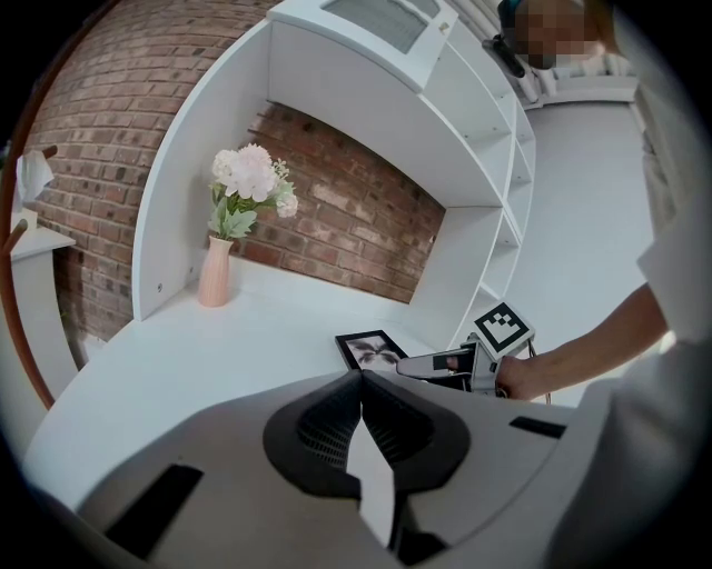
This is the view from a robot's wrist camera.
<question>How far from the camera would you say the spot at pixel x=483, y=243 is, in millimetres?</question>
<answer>448 millimetres.</answer>
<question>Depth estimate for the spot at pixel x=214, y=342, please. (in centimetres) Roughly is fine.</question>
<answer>20 centimetres.</answer>
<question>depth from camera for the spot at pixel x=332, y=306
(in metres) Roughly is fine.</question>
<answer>0.52 metres.</answer>
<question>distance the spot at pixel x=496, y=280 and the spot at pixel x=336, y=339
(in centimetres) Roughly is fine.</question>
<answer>70 centimetres.</answer>
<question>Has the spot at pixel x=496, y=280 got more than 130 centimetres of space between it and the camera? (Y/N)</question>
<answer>N.</answer>
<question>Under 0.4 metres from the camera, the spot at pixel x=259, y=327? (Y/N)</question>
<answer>Y.</answer>
